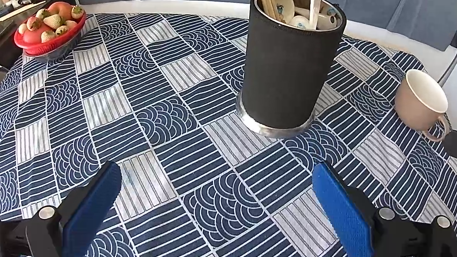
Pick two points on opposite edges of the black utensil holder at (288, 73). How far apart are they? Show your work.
Real size ~ 9.6 cm
Edges: (245, 61), (328, 73)
Size in the image = sqrt((328 - 245)**2 + (73 - 61)**2) = 84 px
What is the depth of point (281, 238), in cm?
21.8
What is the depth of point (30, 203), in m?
0.229
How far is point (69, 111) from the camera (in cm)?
34.3
